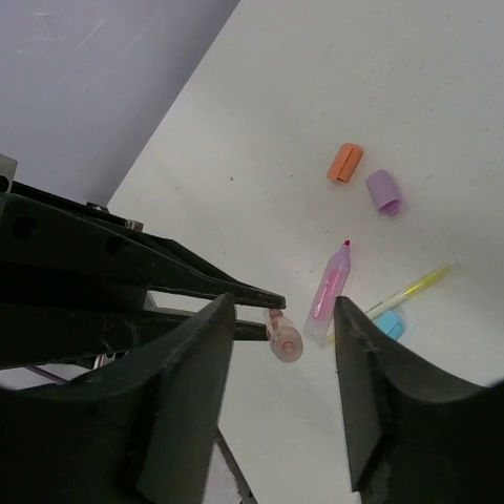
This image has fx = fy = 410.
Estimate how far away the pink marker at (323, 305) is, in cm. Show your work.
Physical size ≈ 9.8 cm
Edges: (314, 338), (342, 246)
Size in pixels = √((342 − 314)² + (338 − 246)²) = 96 px
Distance from the camera = focal length × physical size ÷ size in pixels = 410 × 9.8 ÷ 96 = 41.9 cm
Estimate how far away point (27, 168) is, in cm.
68.2
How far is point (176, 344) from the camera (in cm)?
9.5
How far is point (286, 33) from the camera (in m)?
0.573
